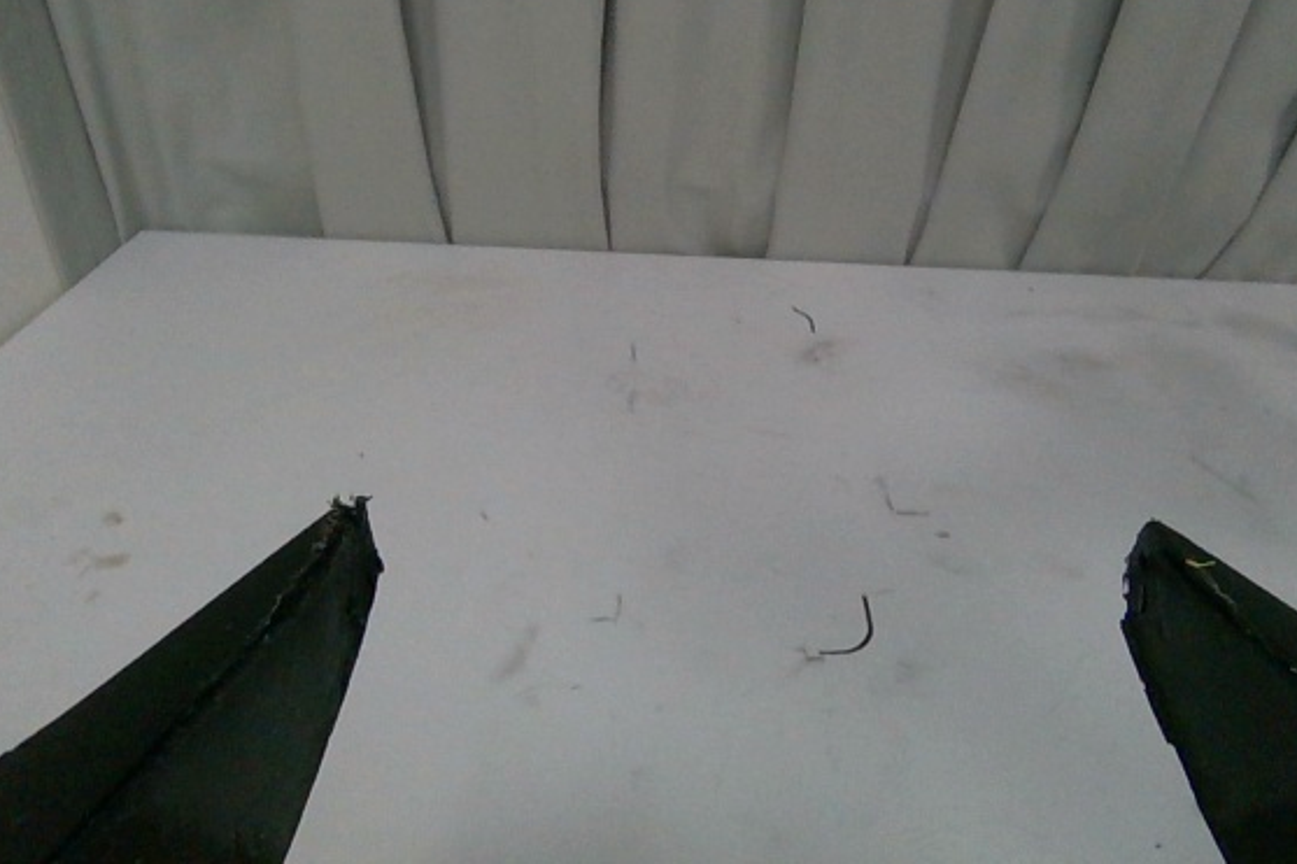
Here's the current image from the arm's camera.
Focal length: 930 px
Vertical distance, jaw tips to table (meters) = 0.257
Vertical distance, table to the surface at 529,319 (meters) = 0.000
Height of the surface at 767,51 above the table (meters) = 0.167
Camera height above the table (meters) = 0.327
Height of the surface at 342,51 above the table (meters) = 0.158
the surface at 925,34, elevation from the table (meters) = 0.186
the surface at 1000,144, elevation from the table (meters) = 0.110
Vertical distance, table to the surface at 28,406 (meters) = 0.000
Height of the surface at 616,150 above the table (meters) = 0.092
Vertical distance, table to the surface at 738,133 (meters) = 0.107
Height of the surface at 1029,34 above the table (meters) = 0.188
